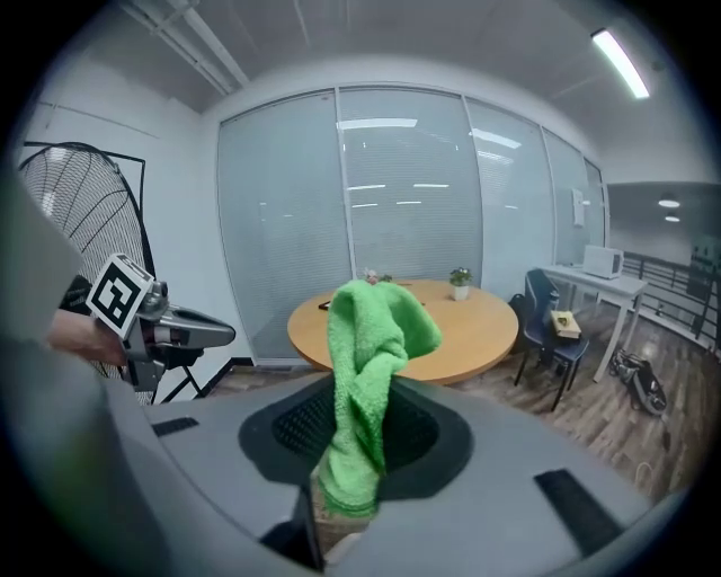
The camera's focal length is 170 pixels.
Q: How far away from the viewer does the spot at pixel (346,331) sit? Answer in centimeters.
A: Looks like 10.1 cm.
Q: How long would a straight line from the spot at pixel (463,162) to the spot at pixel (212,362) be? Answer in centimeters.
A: Just about 277.3 cm.
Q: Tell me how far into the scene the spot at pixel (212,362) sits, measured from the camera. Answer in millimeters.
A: The camera is 1186 mm from the spot at pixel (212,362).
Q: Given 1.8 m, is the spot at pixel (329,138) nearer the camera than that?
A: yes
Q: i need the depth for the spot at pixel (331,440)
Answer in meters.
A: About 0.083 m.
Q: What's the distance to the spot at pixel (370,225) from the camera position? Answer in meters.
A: It's roughly 1.194 m from the lens.
